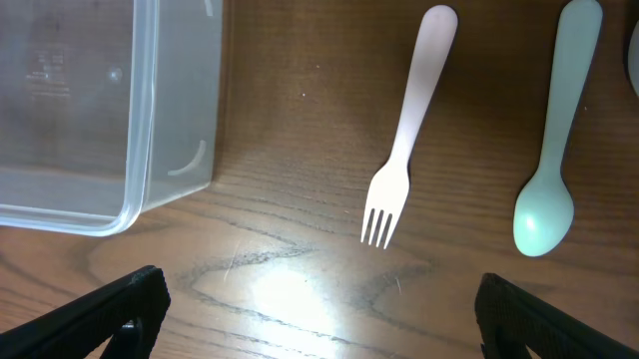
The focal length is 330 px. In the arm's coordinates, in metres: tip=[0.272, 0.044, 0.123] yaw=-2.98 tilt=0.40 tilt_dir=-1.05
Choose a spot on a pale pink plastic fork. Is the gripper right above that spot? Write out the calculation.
Pale pink plastic fork: pixel (389, 187)
Where the gripper would land: (345, 217)
Gap right in the image: about 0.030 m
Gap up in the image: about 0.022 m
Image right, in the arm's axes = (cos(yaw), sin(yaw)) = (cos(-2.98), sin(-2.98)) = (-0.987, -0.161)
Image up, in the arm's axes = (-sin(yaw), cos(yaw)) = (0.161, -0.987)
Move = gap right * image right + gap up * image up = 0.030 * (-0.987, -0.161) + 0.022 * (0.161, -0.987) = (-0.026, -0.027) m
New position = tip + move = (0.272, 0.044) + (-0.026, -0.027) = (0.246, 0.017) m
Distance to move = sqrt((-0.026)^2 + (-0.027)^2) = 0.037 m
Lined up (within 0.02 m)? 0.037 >= 0.02, so no
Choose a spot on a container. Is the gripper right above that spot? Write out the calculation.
Container: pixel (110, 61)
Where the gripper would land: (345, 217)
Gap right in the image: about -0.178 m
Gap up in the image: about 0.114 m
Image right, in the arm's axes = (cos(yaw), sin(yaw)) = (cos(-2.98), sin(-2.98)) = (-0.987, -0.161)
Image up, in the arm's axes = (-sin(yaw), cos(yaw)) = (0.161, -0.987)
Move = gap right * image right + gap up * image up = -0.178 * (-0.987, -0.161) + 0.114 * (0.161, -0.987) = (0.194, -0.084) m
New position = tip + move = (0.272, 0.044) + (0.194, -0.084) = (0.466, -0.040) m
Distance to move = sqrt(0.194^2 + (-0.084)^2) = 0.211 m
Lined up (within 0.02 m)? 0.211 >= 0.02, so no
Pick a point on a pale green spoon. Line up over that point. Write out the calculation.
Pale green spoon: pixel (544, 207)
Where the gripper would land: (345, 217)
Gap right in the image: about 0.126 m
Gap up in the image: about 0.012 m
Image right, in the arm's axes = (cos(yaw), sin(yaw)) = (cos(-2.98), sin(-2.98)) = (-0.987, -0.161)
Image up, in the arm's axes = (-sin(yaw), cos(yaw)) = (0.161, -0.987)
Move = gap right * image right + gap up * image up = 0.126 * (-0.987, -0.161) + 0.012 * (0.161, -0.987) = (-0.122, -0.032) m
New position = tip + move = (0.272, 0.044) + (-0.122, -0.032) = (0.150, 0.012) m
Distance to move = sqrt((-0.122)^2 + (-0.032)^2) = 0.126 m
Lined up already (within 0.02 m)? 0.126 >= 0.02, so no
